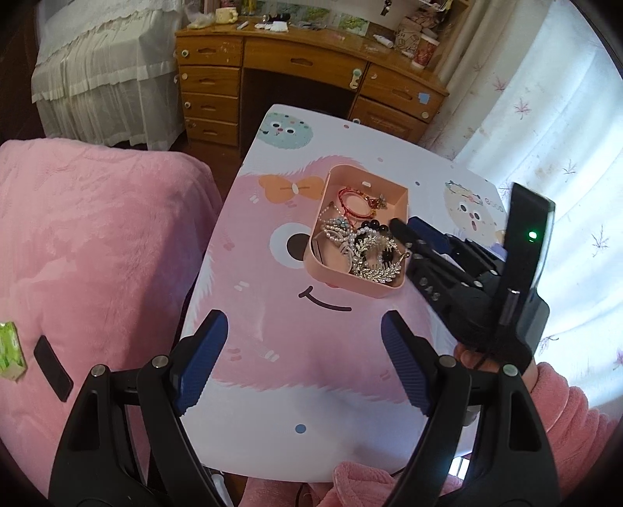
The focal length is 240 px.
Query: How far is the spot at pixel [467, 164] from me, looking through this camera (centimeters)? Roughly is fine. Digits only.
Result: 60
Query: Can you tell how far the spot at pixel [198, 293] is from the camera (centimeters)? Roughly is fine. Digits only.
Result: 27
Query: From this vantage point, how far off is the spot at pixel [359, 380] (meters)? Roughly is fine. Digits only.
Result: 0.25
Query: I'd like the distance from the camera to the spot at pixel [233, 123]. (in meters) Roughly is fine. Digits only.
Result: 1.04
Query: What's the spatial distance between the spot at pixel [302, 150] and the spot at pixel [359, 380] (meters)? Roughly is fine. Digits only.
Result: 0.38
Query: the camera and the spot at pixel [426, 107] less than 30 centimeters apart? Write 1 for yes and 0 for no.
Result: 0
